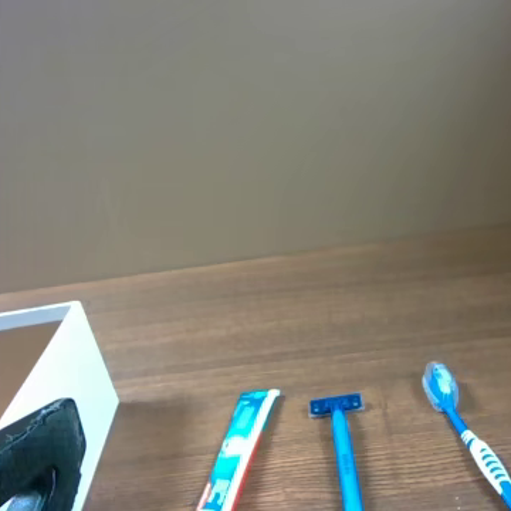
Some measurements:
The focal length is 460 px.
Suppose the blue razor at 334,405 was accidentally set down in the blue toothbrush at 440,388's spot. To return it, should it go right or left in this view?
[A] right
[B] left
[B]
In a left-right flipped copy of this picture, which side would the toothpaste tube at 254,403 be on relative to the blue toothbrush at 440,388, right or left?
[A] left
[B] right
[B]
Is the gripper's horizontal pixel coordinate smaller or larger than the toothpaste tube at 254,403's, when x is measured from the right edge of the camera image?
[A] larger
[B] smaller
[B]
